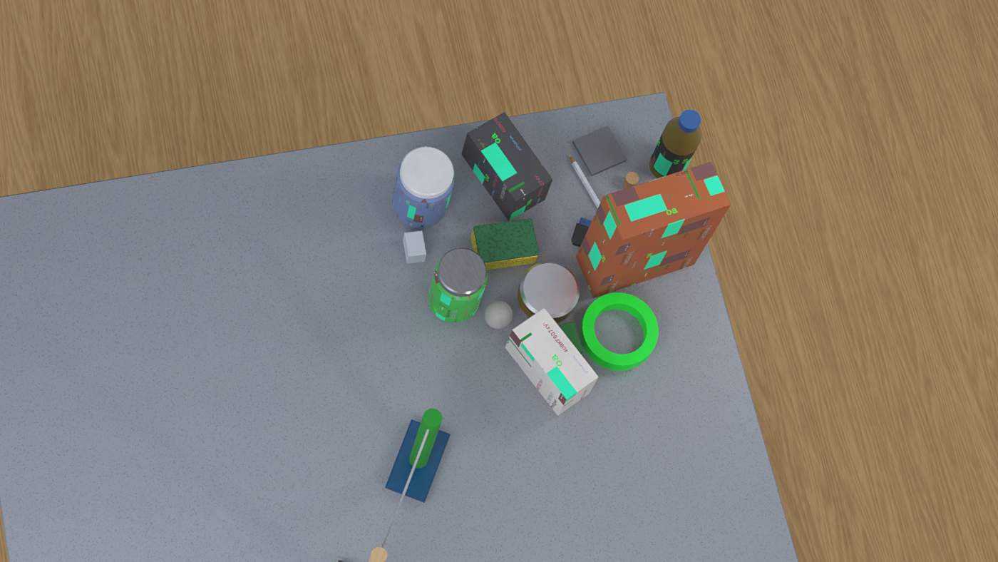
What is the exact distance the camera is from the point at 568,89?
147.92 inches

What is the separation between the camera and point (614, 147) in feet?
9.602

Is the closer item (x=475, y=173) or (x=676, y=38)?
(x=475, y=173)

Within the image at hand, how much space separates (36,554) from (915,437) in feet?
5.514

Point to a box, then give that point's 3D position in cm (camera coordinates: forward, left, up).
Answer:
(651, 229), at (264.8, -20.3, 6.9)

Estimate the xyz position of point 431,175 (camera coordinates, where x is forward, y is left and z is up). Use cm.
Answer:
(274.9, 9.3, 14.6)

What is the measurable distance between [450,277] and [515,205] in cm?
17.8

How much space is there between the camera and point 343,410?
107.81 inches

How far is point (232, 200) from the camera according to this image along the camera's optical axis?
111.29 inches

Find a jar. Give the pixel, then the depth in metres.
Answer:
(423,187), 2.740 metres

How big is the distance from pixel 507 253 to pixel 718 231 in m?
0.966

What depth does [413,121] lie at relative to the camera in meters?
3.691

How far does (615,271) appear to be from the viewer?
2.762 m

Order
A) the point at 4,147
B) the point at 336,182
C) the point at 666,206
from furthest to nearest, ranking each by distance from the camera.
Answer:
the point at 4,147
the point at 336,182
the point at 666,206

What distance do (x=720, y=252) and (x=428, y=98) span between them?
614 millimetres

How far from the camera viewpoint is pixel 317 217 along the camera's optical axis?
2835 mm

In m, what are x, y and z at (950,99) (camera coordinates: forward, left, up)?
(3.858, -0.875, 0.352)

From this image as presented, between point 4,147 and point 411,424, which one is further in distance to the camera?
point 4,147

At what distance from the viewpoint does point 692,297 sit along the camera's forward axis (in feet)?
9.405
